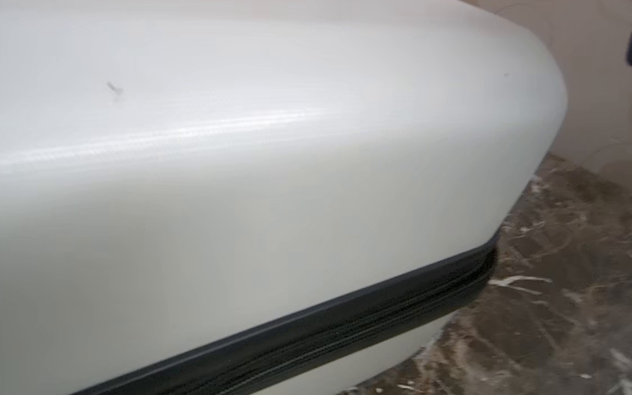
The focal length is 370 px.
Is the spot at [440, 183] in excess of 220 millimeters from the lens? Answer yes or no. No.
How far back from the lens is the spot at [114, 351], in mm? 93 millimeters.
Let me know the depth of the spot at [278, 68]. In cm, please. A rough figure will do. 10 centimeters.
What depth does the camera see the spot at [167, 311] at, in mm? 97 millimeters.
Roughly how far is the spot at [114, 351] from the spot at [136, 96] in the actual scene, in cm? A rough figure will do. 6 centimeters.
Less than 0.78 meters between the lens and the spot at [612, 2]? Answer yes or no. Yes.
